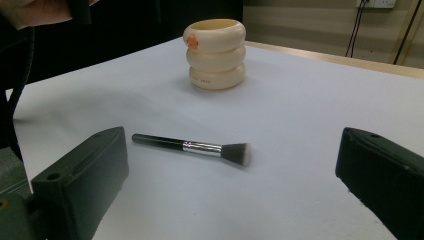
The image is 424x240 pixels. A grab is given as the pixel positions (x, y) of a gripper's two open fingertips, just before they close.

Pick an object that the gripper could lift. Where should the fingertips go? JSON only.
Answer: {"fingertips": [[185, 168], [211, 135]]}

